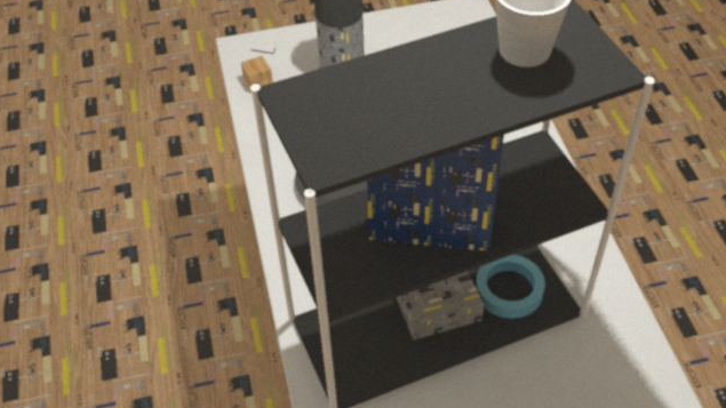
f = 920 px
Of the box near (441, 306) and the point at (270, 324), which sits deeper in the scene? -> point at (270, 324)
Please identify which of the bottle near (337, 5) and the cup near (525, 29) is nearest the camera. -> cup
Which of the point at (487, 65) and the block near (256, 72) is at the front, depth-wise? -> point at (487, 65)
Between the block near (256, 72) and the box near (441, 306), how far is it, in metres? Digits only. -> 0.63
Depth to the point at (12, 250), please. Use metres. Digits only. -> 2.58
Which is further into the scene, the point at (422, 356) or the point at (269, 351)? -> point at (269, 351)
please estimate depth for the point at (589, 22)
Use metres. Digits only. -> 1.12
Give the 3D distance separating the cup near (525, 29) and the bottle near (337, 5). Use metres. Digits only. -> 0.65
